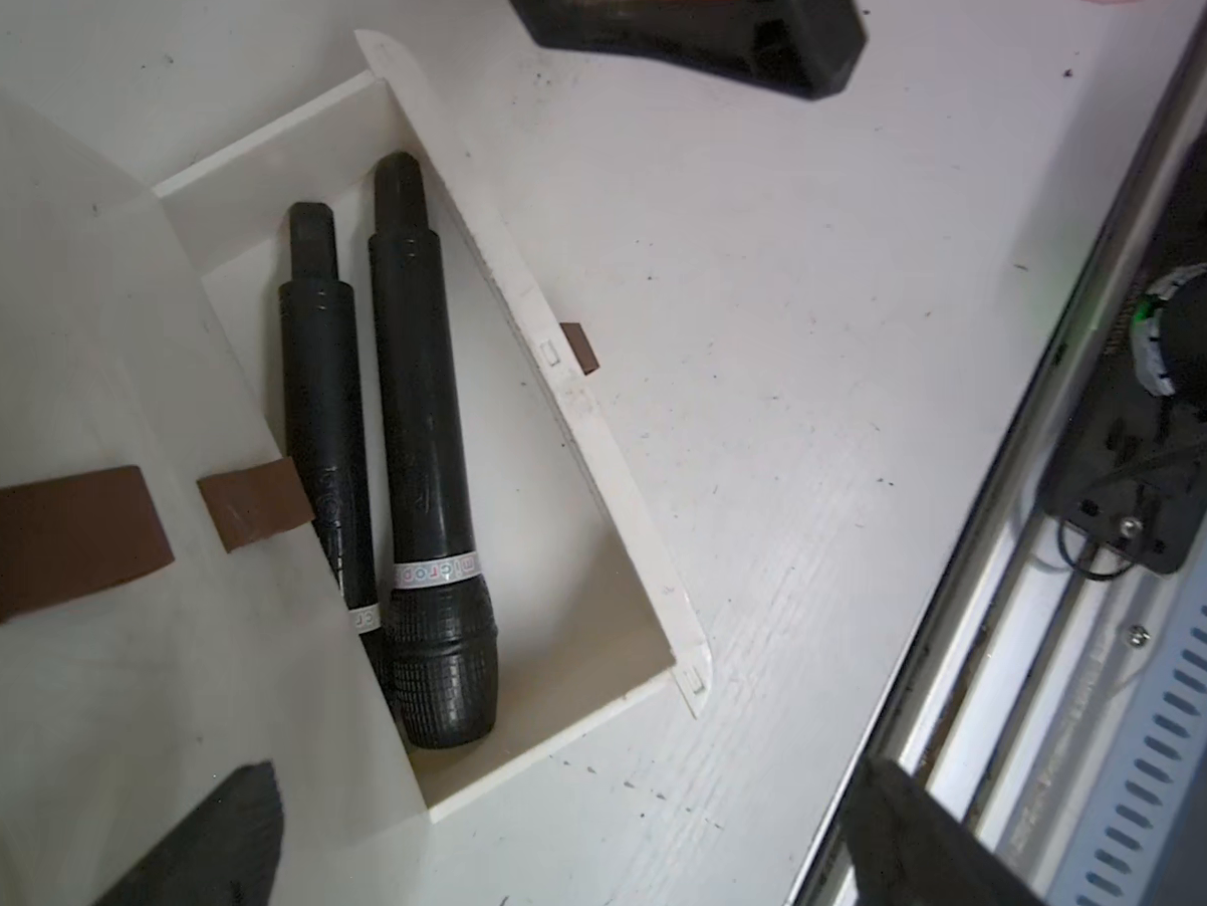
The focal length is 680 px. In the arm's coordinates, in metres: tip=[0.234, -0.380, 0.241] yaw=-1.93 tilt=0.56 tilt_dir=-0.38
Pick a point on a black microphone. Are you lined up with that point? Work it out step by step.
Black microphone: pixel (444, 665)
Where the gripper would land: (566, 577)
Gap right in the image: about -0.049 m
Gap up in the image: about -0.026 m
Image right, in the arm's axes = (cos(yaw), sin(yaw)) = (cos(-1.93), sin(-1.93)) = (-0.352, -0.936)
Image up, in the arm's axes = (-sin(yaw), cos(yaw)) = (0.936, -0.352)
Move = gap right * image right + gap up * image up = -0.049 * (-0.352, -0.936) + (-0.026) * (0.936, -0.352) = (-0.007, 0.055) m
Goal = tip + move = (0.234, -0.380) + (-0.007, 0.055) = (0.227, -0.325) m
Length of the move = sqrt((-0.007)^2 + 0.055^2) = 0.055 m
Lined up (within 0.02 m)? 0.055 >= 0.02, so no
